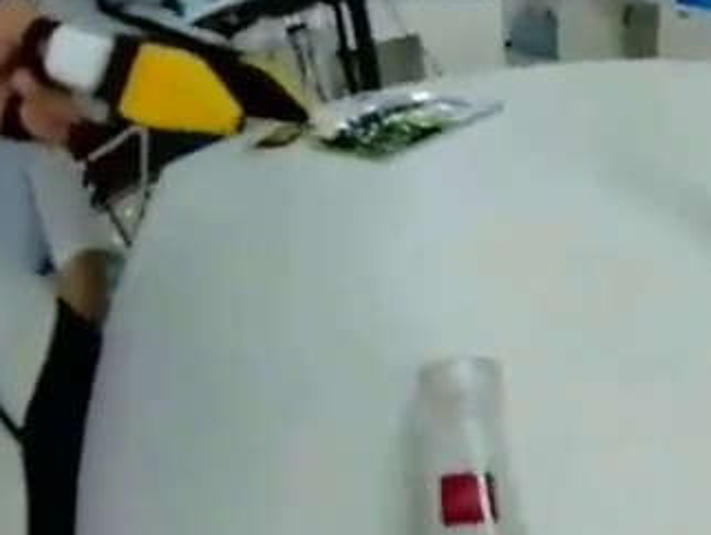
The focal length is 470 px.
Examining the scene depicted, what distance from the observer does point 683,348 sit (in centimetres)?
15.2

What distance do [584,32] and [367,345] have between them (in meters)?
3.69

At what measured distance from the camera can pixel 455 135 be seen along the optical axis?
0.38 metres

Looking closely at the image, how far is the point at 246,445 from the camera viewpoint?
17.2 centimetres

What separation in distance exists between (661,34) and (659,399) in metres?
3.02

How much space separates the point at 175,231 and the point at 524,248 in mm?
270

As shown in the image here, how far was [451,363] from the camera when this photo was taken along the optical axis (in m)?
0.14

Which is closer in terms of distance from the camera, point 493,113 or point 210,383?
point 210,383

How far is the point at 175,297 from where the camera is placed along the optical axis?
0.907 feet

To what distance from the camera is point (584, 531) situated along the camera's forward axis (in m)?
0.11

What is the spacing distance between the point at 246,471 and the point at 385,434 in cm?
5.7

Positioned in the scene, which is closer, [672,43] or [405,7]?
[405,7]

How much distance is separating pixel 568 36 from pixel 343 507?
150.69 inches

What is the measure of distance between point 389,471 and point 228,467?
66 mm

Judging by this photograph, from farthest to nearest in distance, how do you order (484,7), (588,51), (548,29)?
(548,29) > (588,51) > (484,7)

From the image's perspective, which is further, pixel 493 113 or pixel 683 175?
pixel 493 113

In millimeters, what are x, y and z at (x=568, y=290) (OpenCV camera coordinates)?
(97, 9, 195)

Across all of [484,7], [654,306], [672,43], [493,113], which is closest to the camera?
[654,306]

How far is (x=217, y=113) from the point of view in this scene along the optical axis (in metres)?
0.15

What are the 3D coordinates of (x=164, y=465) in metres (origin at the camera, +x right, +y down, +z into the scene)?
(-0.087, 0.077, 0.174)

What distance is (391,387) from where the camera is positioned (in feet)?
0.58

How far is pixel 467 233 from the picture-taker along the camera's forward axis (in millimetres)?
251

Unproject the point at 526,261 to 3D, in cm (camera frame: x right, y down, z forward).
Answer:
(8.4, -0.4, 21.9)
